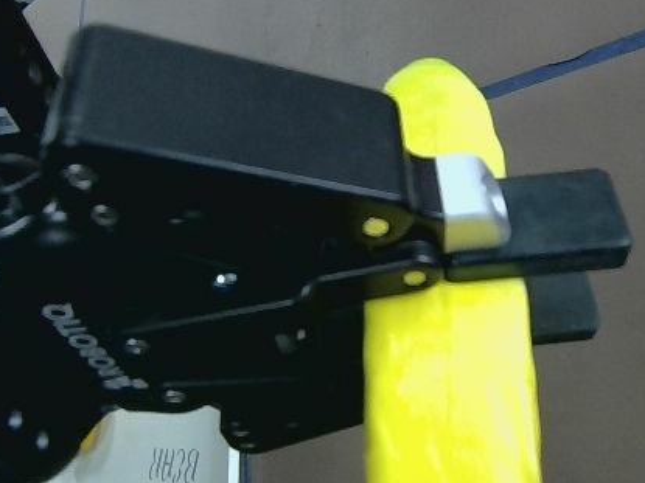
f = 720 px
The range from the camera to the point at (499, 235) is 0.122 m.
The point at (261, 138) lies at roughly 0.114 m from the camera.
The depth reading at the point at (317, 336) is 0.145 m.
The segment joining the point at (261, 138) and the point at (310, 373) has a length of 0.063 m.
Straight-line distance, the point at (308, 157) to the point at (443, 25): 0.408 m.
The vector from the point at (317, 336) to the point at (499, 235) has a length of 0.044 m.
